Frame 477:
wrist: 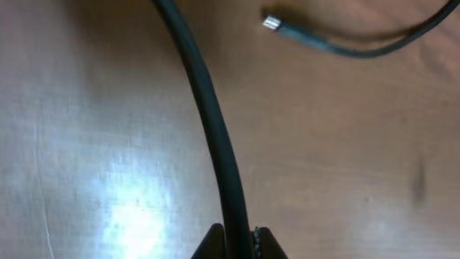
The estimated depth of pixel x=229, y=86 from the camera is 146 mm.
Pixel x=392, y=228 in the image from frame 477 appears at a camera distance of 241 mm.
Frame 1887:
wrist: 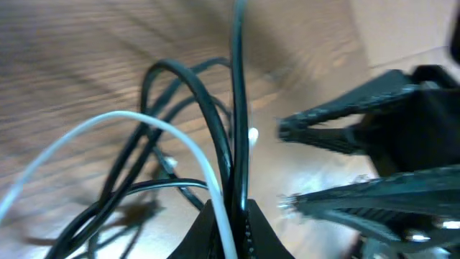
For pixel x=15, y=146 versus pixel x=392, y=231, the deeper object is pixel x=15, y=146.
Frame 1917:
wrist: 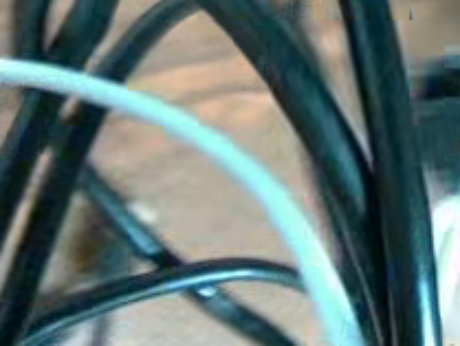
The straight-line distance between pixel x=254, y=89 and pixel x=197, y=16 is 39 mm.
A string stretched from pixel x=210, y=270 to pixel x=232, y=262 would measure 10 mm.
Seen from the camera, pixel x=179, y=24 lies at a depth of 293 mm.
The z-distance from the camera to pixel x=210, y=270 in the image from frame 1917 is 286 mm.
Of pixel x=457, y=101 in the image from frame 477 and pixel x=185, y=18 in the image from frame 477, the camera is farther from pixel x=457, y=101 in the image from frame 477.
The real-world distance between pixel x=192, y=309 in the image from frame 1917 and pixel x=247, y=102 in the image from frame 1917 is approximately 87 mm.
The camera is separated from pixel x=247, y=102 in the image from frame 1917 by 310 mm.
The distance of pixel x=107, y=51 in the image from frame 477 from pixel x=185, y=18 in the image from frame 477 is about 36 mm.
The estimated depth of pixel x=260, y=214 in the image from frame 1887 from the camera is 79 mm.
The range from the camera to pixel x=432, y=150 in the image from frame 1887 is 122 mm.
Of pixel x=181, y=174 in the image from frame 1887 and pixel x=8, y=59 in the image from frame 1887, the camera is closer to pixel x=8, y=59 in the image from frame 1887.
